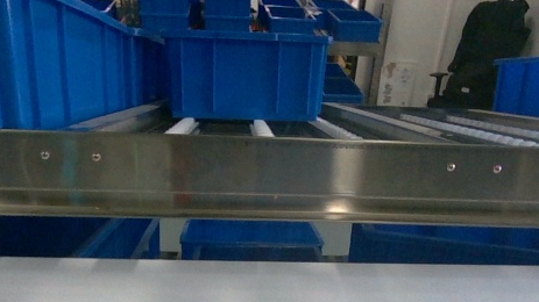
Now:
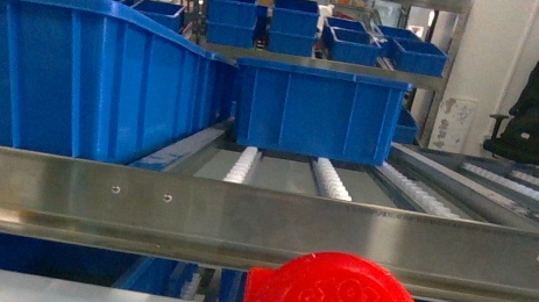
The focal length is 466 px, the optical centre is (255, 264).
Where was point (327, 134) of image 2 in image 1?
[259, 96]
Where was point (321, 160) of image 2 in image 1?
[257, 122]
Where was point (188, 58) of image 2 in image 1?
[108, 33]
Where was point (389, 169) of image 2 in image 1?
[323, 122]
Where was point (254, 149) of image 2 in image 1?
[190, 119]
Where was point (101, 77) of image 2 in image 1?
[13, 46]
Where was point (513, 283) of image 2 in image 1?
[431, 196]
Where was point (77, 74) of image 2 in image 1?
out of view
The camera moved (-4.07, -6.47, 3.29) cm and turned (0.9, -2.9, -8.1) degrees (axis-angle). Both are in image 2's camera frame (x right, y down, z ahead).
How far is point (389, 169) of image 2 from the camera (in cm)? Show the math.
Same point in image 1: (323, 122)
Lens distortion: small
Without the rotation = (323, 122) rotated by (-0.9, 2.9, 8.1) degrees = (366, 141)
Shift in y = 141 - 169 = -28 px
Pixels from centre = 141 - 264 = -123 px
Depth = (focal length * move down - pixels from centre * move ahead) / shift = (466 * (-6.47) - (-123) * 3.29) / (-28) = (-3015.02 - (-404.67)) / (-28) = -2610.35 / (-28) = 93.2 cm
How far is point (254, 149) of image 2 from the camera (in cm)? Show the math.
Same point in image 1: (190, 119)
Lens distortion: small
Without the rotation = (190, 119) rotated by (-0.9, 2.9, 8.1) degrees = (234, 122)
Shift in y = 122 - 149 = -27 px
Pixels from centre = 122 - 264 = -142 px
Depth = (focal length * move down - pixels from centre * move ahead) / shift = (466 * (-6.47) - (-142) * 3.29) / (-27) = (-3015.02 - (-467.18)) / (-27) = -2547.84 / (-27) = 94.4 cm
